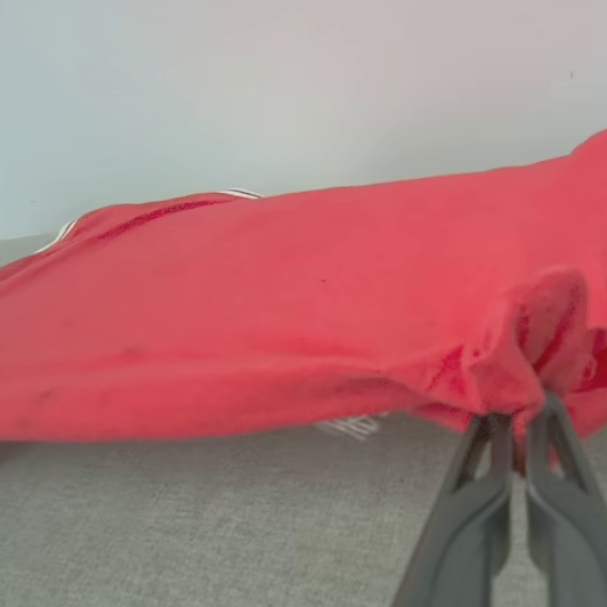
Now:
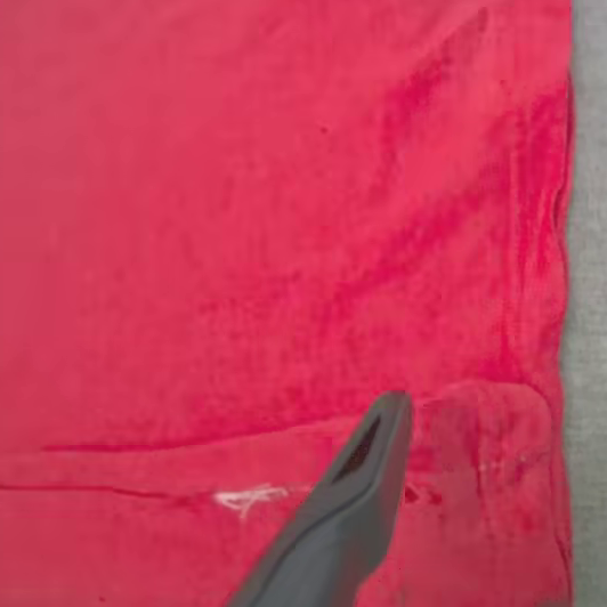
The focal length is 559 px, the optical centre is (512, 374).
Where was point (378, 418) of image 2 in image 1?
moved
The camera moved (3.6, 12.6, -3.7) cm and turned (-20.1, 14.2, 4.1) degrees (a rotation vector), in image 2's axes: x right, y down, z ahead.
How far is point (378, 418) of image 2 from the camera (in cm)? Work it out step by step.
Match in image 1: it moved, so can't triangulate
Depth by eye ~ 9.8 cm
